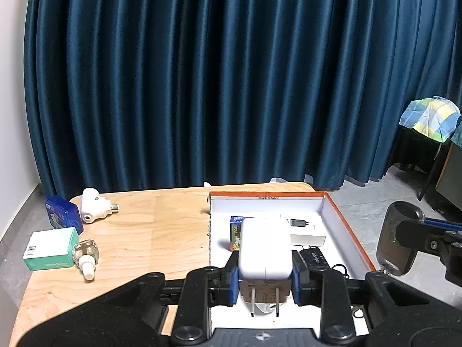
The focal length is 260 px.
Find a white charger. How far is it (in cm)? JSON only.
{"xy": [265, 248], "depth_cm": 13.1}
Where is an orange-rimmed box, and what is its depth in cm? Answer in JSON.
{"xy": [345, 226], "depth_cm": 43.3}
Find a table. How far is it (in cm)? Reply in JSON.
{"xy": [156, 224], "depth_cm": 42.7}
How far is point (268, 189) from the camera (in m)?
0.58
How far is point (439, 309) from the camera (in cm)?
6.0
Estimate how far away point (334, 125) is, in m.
1.15
